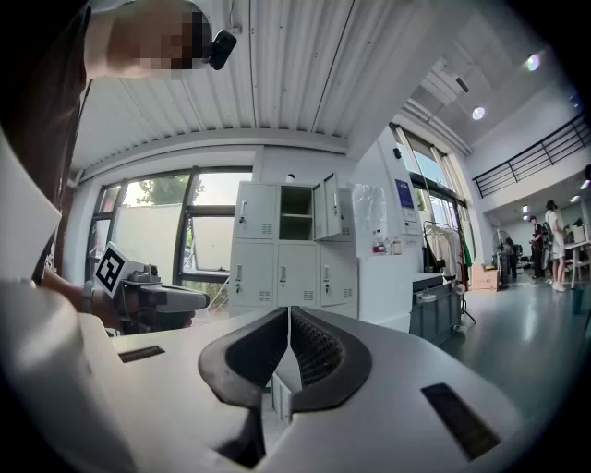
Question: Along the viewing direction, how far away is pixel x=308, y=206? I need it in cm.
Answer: 117

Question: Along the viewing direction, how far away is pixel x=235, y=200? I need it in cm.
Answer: 169

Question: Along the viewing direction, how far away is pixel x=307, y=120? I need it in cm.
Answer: 142

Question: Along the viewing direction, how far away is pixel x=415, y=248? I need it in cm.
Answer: 164

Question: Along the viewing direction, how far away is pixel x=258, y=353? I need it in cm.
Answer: 7

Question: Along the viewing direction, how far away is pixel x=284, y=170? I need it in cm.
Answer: 156

